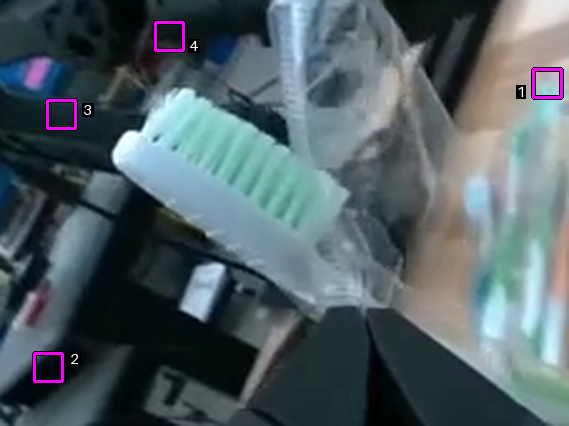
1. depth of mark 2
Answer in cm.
Approximately 110.9 cm.
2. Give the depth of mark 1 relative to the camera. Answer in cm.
Approximately 53.3 cm.
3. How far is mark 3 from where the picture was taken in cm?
Approximately 60.4 cm.
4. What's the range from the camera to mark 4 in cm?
Approximately 43.7 cm.
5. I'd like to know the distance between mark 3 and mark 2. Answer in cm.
Approximately 59.9 cm.
